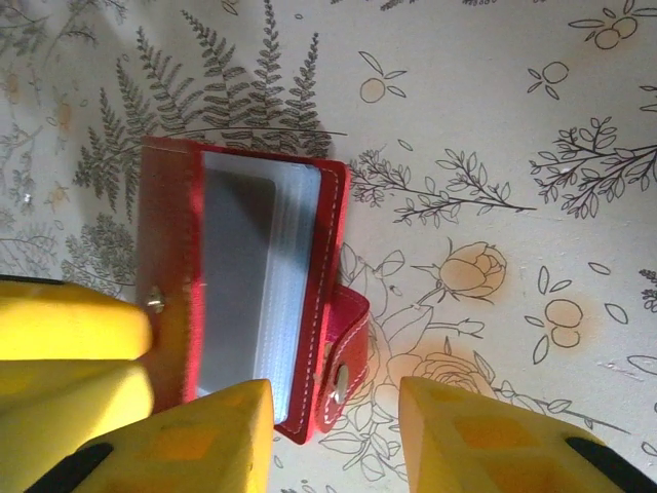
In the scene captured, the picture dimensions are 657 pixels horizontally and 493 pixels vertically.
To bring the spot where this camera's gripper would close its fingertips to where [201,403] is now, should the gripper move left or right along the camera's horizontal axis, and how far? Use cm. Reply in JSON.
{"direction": "left", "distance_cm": 2.7}

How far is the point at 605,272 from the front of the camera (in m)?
0.103

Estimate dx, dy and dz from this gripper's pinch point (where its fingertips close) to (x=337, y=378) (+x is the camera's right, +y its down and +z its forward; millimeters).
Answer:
(1, 8, 40)

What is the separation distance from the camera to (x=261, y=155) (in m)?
0.130

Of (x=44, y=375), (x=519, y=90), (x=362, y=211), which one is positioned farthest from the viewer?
(x=362, y=211)

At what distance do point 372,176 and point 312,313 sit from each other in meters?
0.049

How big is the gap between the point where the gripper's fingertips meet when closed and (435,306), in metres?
0.048

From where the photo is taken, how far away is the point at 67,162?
0.711 feet

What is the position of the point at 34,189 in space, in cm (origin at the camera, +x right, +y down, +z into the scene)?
(-17.7, -3.4, 23.6)

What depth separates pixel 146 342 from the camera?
136mm

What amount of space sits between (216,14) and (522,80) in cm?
12.0

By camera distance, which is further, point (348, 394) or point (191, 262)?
point (348, 394)

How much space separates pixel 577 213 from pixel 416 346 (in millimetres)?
61

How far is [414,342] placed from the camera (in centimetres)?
12.9

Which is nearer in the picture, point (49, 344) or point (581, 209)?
point (581, 209)

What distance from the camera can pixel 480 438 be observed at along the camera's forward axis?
72 mm

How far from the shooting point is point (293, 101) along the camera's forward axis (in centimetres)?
14.4

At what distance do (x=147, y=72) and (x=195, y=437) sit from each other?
168 millimetres

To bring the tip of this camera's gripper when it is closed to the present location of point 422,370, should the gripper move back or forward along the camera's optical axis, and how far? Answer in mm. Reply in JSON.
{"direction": "forward", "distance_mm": 35}

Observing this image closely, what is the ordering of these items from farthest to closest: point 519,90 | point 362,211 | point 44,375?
point 362,211 → point 519,90 → point 44,375

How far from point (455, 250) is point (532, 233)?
0.022 m

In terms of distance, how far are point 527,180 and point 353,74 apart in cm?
6.5

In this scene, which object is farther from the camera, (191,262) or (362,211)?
(362,211)

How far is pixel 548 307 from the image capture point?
4.32 inches

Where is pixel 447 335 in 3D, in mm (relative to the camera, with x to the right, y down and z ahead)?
(36, 28, 124)

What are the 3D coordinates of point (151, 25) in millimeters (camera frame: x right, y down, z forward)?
(-80, -99, 177)

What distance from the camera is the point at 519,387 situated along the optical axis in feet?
0.377
